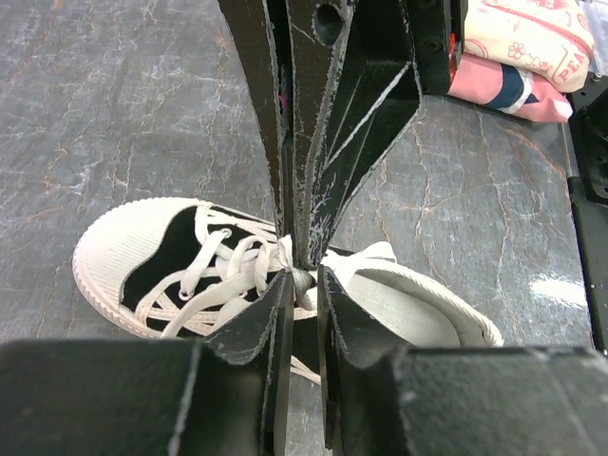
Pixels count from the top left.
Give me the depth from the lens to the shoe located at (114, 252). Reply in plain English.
The z-distance from the camera to the shoe located at (114, 252) is 214 millimetres.
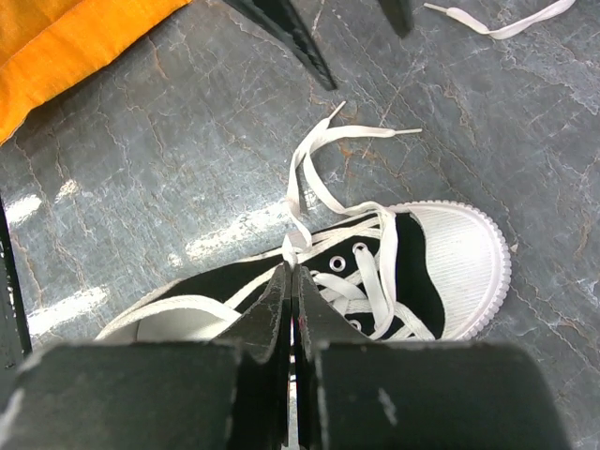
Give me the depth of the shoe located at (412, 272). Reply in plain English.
The z-distance from the camera to the shoe located at (412, 272) is 209 millimetres.
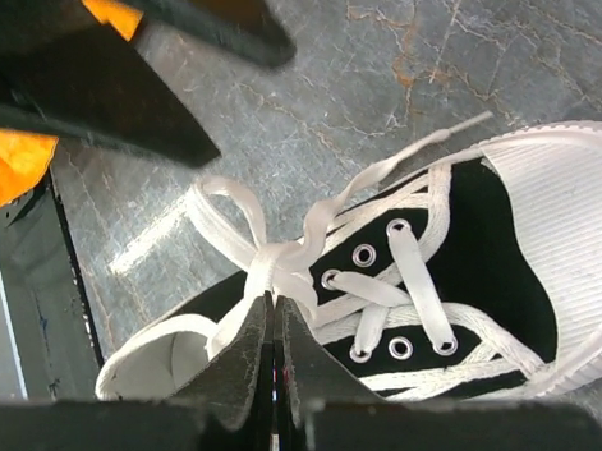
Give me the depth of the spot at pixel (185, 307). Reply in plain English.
The z-distance from the camera to the spot at pixel (185, 307) is 226 millimetres.
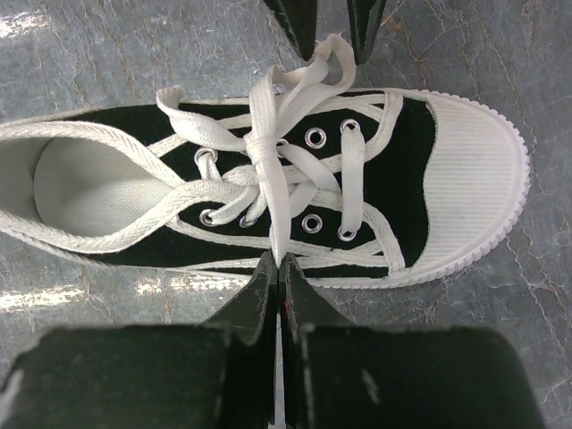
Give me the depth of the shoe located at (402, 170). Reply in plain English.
The z-distance from the camera to the shoe located at (402, 170) is 152 millimetres.
